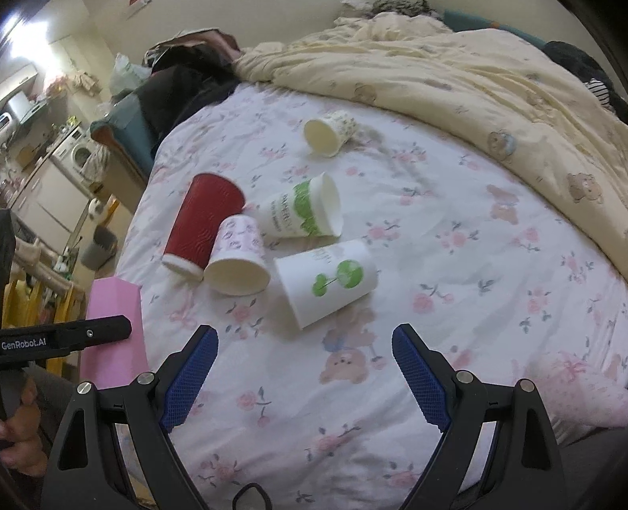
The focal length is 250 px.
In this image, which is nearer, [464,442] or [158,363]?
[464,442]

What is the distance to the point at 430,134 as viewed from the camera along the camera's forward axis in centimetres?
34.6

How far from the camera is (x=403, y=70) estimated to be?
0.379 metres

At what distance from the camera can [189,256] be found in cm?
26.0

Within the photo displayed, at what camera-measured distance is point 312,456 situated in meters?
0.150

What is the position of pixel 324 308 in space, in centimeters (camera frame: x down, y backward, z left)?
(4.5, -20.5, -0.9)

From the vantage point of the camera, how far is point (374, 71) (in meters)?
0.395

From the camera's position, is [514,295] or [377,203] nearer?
[514,295]

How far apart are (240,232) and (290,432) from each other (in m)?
0.207

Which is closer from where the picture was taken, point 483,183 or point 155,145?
point 483,183

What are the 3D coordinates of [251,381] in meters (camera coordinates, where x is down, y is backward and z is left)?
(0.126, -0.216, 0.062)

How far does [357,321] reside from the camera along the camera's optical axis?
0.229m

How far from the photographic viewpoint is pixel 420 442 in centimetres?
14.5

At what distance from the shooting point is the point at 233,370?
22.4 cm

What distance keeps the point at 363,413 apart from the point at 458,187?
0.293 metres

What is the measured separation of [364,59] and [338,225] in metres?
0.444

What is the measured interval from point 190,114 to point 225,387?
0.826 m
